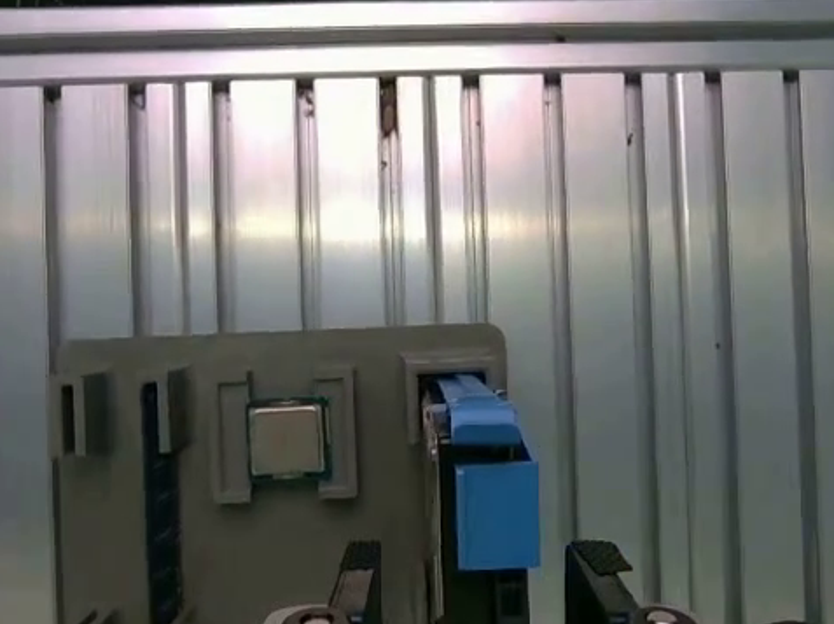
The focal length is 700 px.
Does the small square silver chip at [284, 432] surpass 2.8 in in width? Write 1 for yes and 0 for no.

0

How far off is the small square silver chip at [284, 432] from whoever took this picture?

0.308 m

